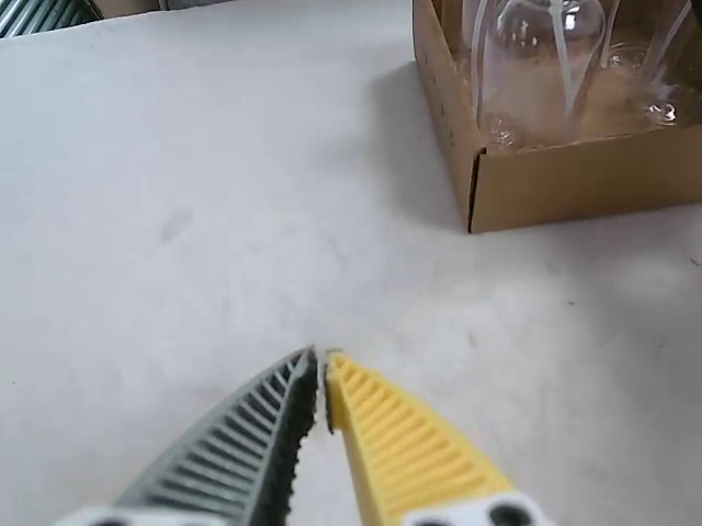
Question: How far apart, point to point, are the surface at x=101, y=465 and the surface at x=452, y=145, in m?
Answer: 0.250 m

Question: what depth is the surface at x=484, y=319 at
I need it in m.
Answer: 0.260 m

Question: how far away is the surface at x=119, y=265 from the surface at x=520, y=446
I need it in m.
Answer: 0.247 m

Question: Tell me how far into the scene the surface at x=440, y=133 sits, measured from the camera. I need it in m.
Answer: 0.327 m

Question: Which object lies further away from the lens, the surface at x=167, y=176 or the surface at x=520, y=446?
Answer: the surface at x=167, y=176

